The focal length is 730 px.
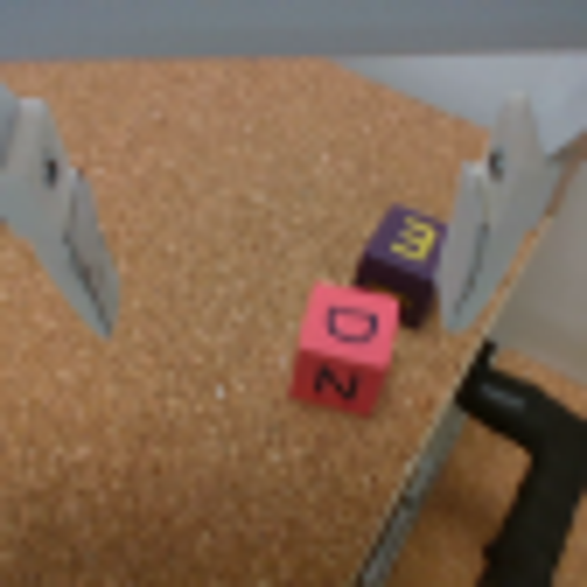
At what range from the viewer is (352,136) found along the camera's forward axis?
16.22 inches

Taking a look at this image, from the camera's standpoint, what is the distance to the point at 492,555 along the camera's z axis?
35.2 cm

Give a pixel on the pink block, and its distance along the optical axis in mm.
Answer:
[345,345], 276 mm

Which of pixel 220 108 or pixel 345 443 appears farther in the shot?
pixel 220 108

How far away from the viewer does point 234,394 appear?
0.299 m

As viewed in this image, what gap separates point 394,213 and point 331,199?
0.061 metres

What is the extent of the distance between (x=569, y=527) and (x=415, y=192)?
7.21 inches

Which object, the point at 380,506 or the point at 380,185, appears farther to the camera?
the point at 380,185

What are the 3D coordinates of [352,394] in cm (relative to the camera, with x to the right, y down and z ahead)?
(2.1, 4.0, 28.9)

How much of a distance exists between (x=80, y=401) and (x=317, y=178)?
0.172 metres

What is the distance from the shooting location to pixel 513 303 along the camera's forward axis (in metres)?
0.551

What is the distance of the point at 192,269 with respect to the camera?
339 millimetres

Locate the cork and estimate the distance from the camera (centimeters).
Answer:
(178,331), 31.6 centimeters

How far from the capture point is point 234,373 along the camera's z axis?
1.003ft

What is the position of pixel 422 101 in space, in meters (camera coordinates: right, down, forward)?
(0.073, -0.116, 0.440)

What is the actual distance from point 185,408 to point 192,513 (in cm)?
4.3

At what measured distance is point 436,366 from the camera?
319 mm

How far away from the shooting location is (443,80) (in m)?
0.465

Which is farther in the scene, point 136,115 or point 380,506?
point 136,115
